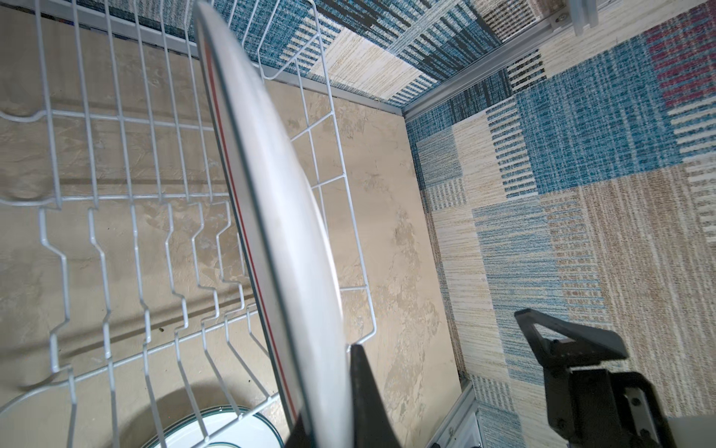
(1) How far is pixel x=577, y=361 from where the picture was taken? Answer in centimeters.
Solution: About 22.3 cm.
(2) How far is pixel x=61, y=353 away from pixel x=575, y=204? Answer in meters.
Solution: roughly 0.781 m
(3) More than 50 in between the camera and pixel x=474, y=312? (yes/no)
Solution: No.
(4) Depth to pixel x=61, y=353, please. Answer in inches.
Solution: Depth: 8.8 in.
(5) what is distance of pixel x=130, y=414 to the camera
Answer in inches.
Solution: Roughly 9.7 in from the viewpoint.
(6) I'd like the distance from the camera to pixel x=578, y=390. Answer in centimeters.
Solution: The depth is 22.0 cm.
